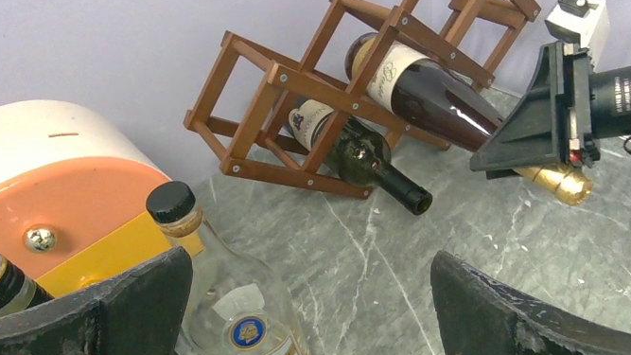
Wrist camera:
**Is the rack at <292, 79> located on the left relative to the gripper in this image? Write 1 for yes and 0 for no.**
1

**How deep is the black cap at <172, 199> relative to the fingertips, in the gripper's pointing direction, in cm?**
7.9 centimetres

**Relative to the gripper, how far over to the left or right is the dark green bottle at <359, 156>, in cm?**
right: 4.3 centimetres

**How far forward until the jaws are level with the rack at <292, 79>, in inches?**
10.6 inches

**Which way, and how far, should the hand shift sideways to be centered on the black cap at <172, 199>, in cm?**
left: 8.8 centimetres

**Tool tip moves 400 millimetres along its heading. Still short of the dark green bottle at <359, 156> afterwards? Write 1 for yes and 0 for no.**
0

